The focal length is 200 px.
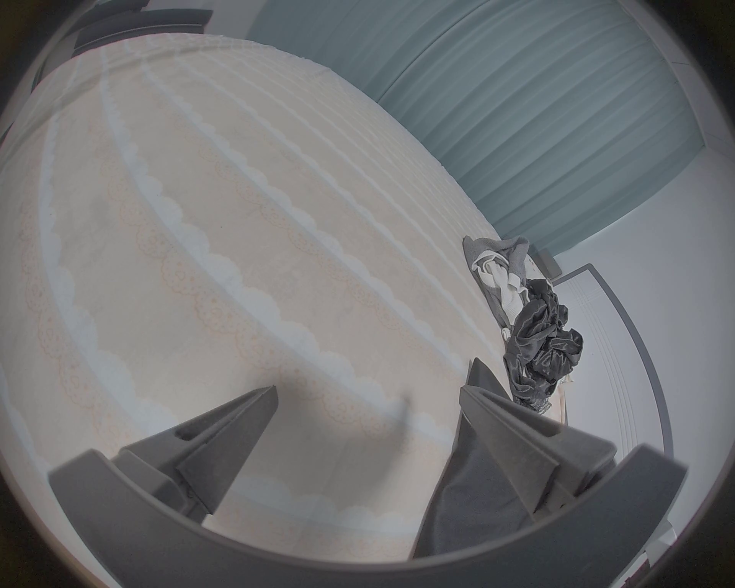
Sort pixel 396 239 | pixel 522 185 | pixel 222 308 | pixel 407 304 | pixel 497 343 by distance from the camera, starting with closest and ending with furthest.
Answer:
pixel 222 308, pixel 407 304, pixel 396 239, pixel 497 343, pixel 522 185

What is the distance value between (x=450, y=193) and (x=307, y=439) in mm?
744

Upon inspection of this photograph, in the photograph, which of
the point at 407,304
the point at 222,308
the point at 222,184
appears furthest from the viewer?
the point at 407,304

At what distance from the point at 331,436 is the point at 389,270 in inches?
5.52

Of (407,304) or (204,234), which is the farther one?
(407,304)

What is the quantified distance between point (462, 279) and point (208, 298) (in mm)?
313

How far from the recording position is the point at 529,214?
1100 mm

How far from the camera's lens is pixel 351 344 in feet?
0.413

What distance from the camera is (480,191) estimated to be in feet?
3.785

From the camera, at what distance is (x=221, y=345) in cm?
8.0

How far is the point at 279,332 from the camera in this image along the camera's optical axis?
0.333 ft

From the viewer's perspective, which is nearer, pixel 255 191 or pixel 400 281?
pixel 255 191

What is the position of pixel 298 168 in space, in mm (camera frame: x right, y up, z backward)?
(-66, 124, -171)

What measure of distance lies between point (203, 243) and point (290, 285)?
59mm

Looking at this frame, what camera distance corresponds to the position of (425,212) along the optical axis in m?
0.326

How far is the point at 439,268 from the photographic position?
0.841 feet

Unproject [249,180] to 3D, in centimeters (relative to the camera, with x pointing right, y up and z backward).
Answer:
(-9.2, 9.0, -13.0)

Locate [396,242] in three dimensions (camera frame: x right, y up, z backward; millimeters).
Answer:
(34, 57, -215)

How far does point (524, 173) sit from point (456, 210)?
3.408 ft

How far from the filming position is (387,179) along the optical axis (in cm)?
29.2

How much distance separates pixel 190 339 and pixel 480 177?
1553 mm

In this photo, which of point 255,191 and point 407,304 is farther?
point 407,304

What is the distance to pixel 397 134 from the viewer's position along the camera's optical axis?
59.6cm
